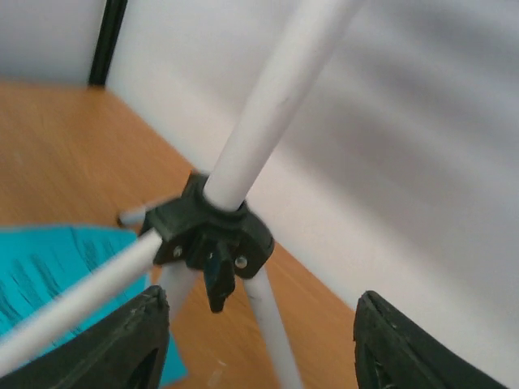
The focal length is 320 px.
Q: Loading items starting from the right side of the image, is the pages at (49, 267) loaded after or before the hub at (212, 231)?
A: After.
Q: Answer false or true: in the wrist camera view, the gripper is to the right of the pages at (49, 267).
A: True.
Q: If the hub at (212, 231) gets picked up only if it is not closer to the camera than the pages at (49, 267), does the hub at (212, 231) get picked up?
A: No.
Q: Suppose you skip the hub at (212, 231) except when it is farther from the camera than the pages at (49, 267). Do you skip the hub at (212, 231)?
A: Yes.
